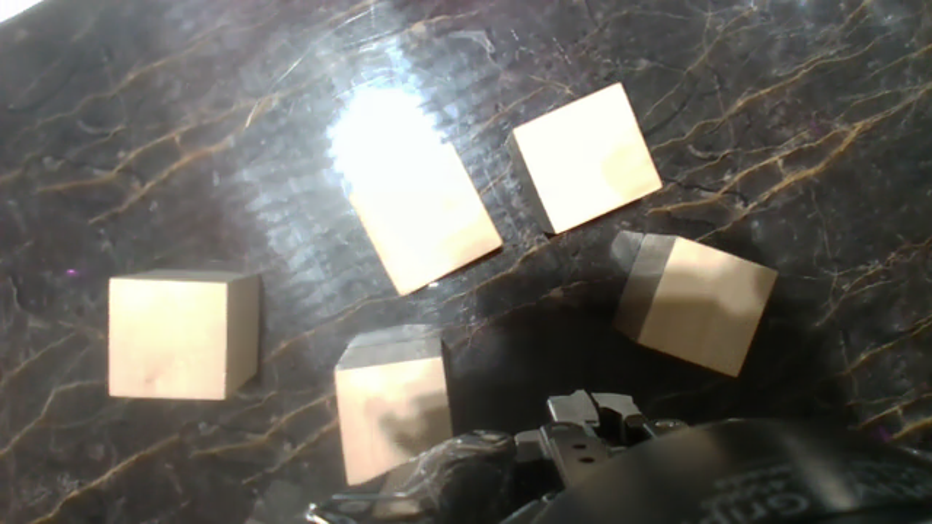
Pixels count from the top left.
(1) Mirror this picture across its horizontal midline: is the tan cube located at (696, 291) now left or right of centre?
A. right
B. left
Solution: A
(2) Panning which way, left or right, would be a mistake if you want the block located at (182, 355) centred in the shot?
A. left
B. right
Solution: B
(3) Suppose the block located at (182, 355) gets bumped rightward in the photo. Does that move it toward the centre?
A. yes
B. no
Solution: A
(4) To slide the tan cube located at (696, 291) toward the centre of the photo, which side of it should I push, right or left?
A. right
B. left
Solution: A
